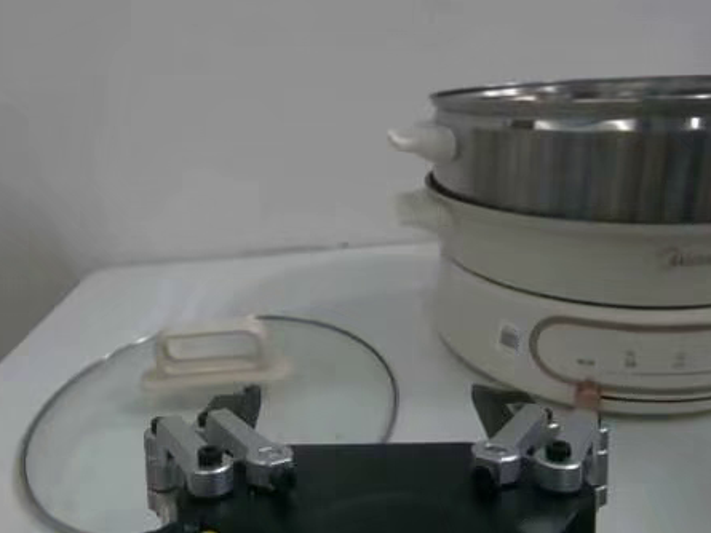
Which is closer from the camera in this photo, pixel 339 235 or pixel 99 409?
pixel 99 409

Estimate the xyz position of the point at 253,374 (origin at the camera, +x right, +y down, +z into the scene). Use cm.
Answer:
(-7.9, 8.2, 39.9)

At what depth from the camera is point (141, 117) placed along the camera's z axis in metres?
0.680

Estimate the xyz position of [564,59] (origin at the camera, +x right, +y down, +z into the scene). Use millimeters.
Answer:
(279, -276, 709)

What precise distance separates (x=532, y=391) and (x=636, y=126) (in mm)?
196

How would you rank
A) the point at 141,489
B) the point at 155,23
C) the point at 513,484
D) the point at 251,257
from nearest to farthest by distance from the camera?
1. the point at 513,484
2. the point at 141,489
3. the point at 155,23
4. the point at 251,257

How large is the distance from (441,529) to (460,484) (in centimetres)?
2.0

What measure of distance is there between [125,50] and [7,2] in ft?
0.470

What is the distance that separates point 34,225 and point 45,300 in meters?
0.114

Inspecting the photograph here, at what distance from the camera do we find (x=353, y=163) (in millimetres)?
728

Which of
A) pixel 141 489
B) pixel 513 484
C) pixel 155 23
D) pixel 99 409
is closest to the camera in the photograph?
pixel 513 484

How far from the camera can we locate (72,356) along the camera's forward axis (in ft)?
1.632

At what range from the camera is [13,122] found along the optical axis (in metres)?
0.666

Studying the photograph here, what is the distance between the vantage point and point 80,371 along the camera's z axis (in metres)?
0.473

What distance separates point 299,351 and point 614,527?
0.928 feet

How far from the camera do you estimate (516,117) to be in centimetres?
33.3

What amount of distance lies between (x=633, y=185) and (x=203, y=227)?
572mm

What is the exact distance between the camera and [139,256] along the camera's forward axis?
74.4cm

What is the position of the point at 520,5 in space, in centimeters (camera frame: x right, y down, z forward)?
(21.1, -33.5, 67.8)

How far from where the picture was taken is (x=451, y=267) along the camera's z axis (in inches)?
17.01

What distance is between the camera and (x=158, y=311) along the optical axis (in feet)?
1.932

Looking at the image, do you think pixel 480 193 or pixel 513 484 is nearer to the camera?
pixel 513 484
